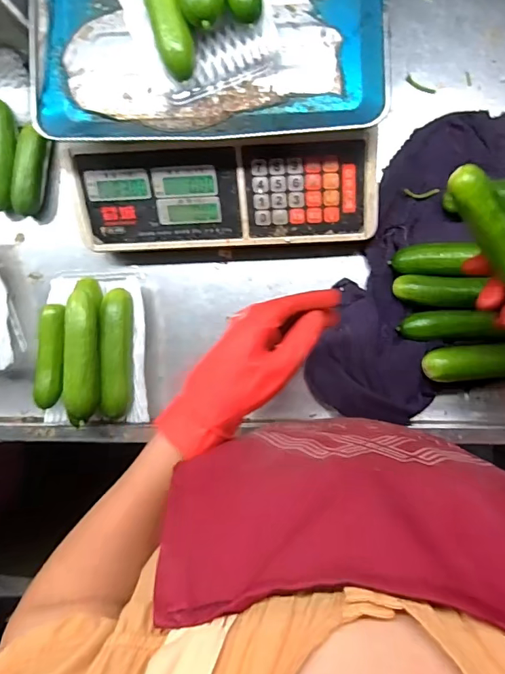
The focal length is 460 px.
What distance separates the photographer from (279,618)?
222 millimetres

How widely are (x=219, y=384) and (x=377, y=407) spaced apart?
0.634 feet

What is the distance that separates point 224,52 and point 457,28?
287 mm

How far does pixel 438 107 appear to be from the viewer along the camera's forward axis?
0.49 metres

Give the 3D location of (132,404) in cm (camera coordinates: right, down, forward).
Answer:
(-12.8, 7.1, 51.9)

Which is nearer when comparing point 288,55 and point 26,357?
point 288,55

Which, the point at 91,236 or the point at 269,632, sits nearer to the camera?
the point at 269,632

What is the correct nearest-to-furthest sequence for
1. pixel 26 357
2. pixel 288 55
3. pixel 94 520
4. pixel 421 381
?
1. pixel 94 520
2. pixel 288 55
3. pixel 421 381
4. pixel 26 357

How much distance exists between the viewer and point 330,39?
412mm

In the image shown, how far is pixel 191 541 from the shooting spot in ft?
0.88

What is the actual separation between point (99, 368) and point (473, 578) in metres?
0.39

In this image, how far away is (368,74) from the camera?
410mm

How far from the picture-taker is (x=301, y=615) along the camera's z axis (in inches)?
8.70

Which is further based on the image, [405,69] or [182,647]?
[405,69]

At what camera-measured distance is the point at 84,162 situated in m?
0.47

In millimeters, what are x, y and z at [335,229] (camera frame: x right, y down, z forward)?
(90, -115, 477)

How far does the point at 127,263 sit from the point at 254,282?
0.15 metres

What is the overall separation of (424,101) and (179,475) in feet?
1.54

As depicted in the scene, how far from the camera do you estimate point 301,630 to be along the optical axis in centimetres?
21.5

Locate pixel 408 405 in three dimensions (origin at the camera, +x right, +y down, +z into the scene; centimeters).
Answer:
(16.7, 7.1, 48.0)

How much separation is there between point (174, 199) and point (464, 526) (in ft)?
1.29

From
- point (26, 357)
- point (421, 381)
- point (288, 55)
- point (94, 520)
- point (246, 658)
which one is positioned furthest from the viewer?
point (26, 357)

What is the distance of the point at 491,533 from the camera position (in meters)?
0.24
